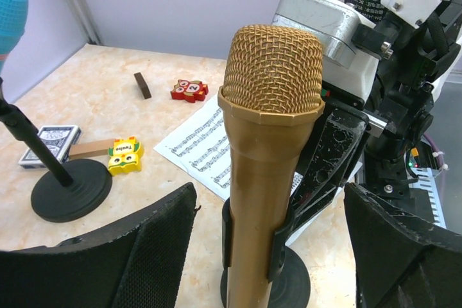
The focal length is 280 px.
1. To grab the black mic holder at pixel (72, 189), do I steer left or right?
Left
2. In a straight line, how far is the gold microphone from the fingertips, in millimetres? A rough figure will do. Don't use digits.
Fifty-six millimetres
